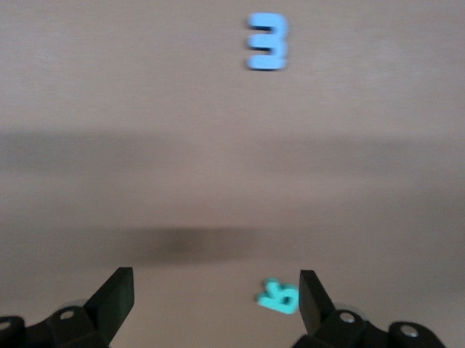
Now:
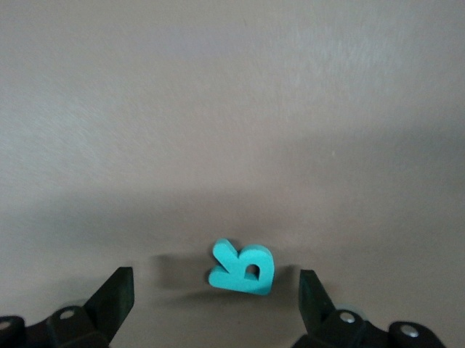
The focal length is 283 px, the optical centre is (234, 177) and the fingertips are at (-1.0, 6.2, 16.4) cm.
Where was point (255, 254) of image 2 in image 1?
[291, 291]
